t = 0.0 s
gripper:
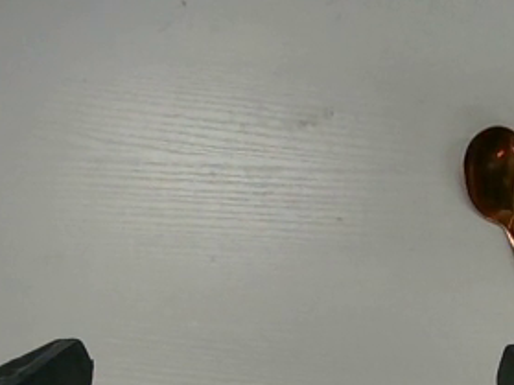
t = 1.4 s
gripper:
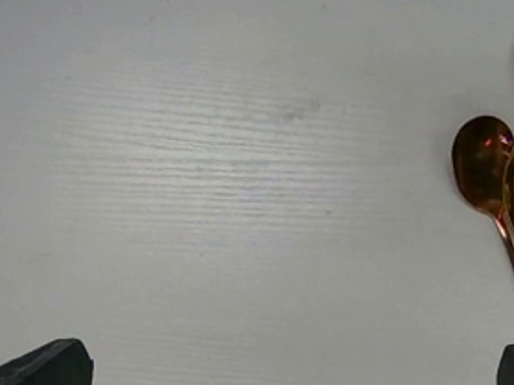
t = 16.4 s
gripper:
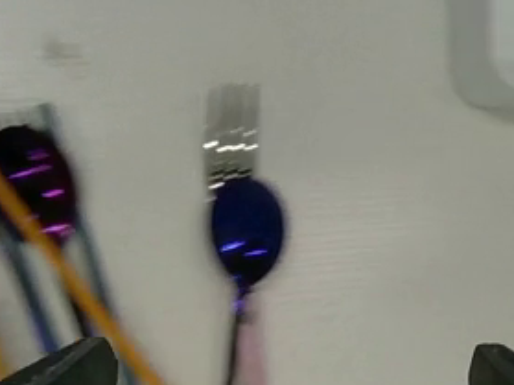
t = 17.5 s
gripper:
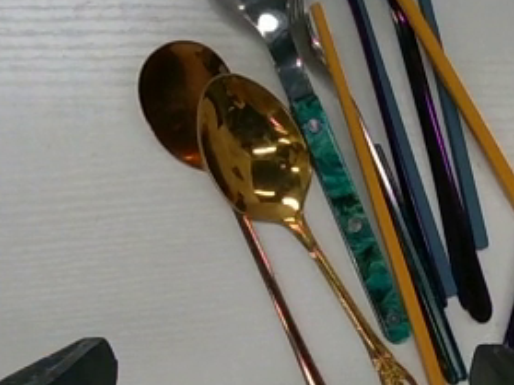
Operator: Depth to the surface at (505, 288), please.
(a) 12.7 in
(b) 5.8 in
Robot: a
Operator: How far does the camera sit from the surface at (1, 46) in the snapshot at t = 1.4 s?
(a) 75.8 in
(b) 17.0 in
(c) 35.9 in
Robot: b
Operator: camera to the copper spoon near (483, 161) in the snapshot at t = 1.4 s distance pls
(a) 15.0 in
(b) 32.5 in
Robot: a
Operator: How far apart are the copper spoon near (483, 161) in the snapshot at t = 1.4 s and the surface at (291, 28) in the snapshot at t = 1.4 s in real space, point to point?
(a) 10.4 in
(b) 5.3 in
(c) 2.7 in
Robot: b
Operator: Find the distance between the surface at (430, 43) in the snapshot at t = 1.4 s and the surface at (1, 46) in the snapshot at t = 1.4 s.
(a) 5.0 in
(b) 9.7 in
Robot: b
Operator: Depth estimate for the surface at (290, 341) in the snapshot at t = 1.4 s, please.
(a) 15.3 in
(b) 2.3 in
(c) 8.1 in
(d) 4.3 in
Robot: a
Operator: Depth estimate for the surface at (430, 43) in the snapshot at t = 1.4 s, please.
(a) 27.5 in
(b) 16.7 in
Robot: b
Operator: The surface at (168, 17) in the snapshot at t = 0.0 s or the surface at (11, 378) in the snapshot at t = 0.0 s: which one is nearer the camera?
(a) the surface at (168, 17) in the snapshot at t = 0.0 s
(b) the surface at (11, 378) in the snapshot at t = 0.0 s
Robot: b
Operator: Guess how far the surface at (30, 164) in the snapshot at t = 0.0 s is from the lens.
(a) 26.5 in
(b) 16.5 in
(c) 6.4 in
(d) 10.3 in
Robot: b
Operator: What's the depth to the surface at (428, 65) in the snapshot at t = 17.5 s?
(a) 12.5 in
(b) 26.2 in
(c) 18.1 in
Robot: a
